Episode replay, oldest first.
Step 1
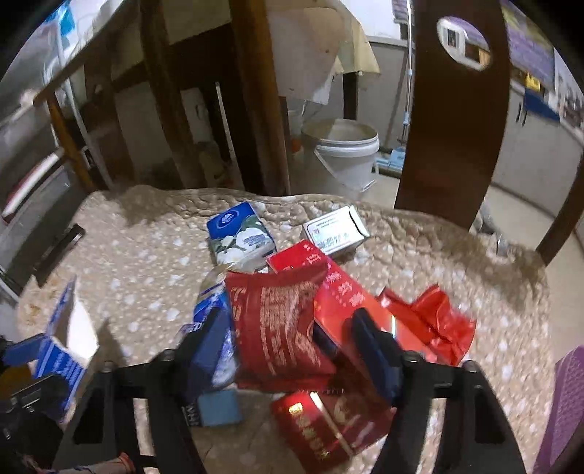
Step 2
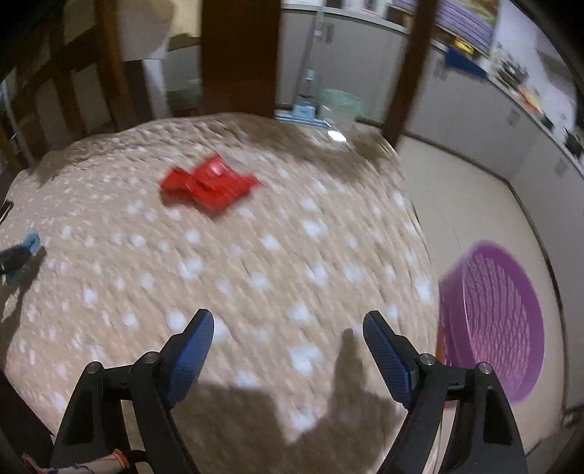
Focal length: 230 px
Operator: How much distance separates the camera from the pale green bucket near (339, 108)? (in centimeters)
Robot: 98.6 cm
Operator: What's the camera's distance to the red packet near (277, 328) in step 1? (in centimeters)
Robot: 12.2 cm
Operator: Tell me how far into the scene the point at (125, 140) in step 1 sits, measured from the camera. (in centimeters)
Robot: 25.5 cm
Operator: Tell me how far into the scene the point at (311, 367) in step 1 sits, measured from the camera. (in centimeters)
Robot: 11.0 cm
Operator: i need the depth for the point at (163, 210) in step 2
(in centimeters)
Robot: 17.1 cm
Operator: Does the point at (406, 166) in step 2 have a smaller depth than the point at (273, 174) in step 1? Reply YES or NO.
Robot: NO
